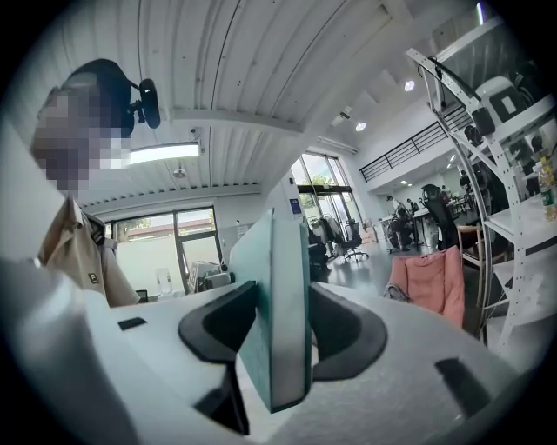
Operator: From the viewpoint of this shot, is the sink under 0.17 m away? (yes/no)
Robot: This photo doesn't show any sink.
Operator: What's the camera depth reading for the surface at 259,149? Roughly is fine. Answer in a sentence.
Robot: Its depth is about 2.2 m.
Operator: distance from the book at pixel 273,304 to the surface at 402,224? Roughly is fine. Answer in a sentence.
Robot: I'd say 4.1 m.
